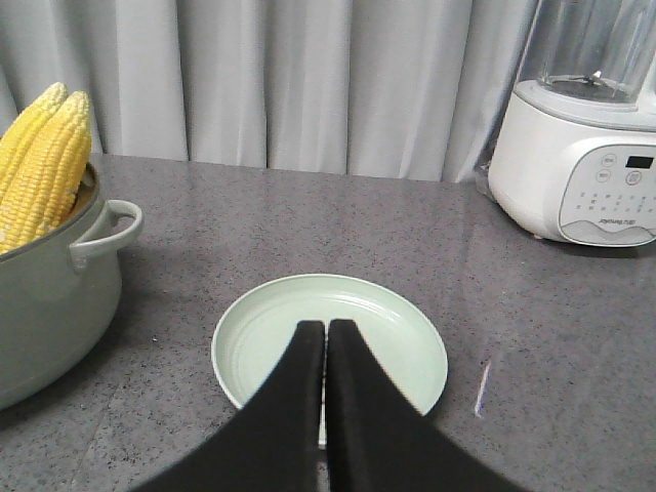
1. Where is the green plate at pixel 256,328 relative to the pot at pixel 59,281 in the image, left or right?
Right
2. relative to the corn, is the green plate at pixel 256,328 left or right in the picture?
Right
3. Which vertical direction in the frame gets the green plate at pixel 256,328 over to the corn?
Up
4. Moving forward 110 millimeters, would the gripper's fingertips stop short of the corn? True or false?
True
5. Moving the gripper 190 millimeters ahead, are its fingertips carried past the green plate at pixel 256,328? True or false?
False
